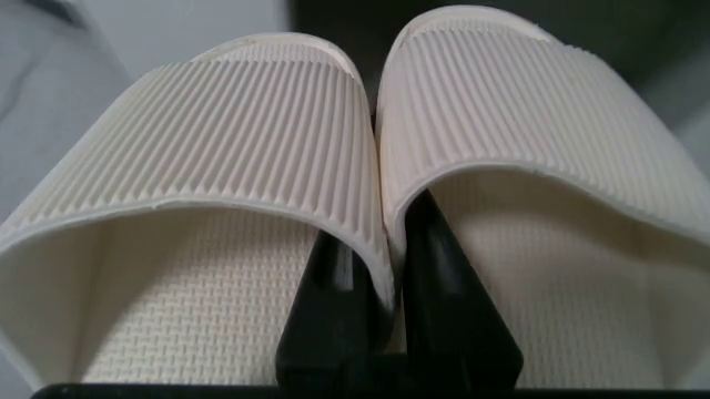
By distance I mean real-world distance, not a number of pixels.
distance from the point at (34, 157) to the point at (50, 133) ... 3 in
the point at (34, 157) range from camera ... 34 in
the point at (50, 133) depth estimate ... 36 in
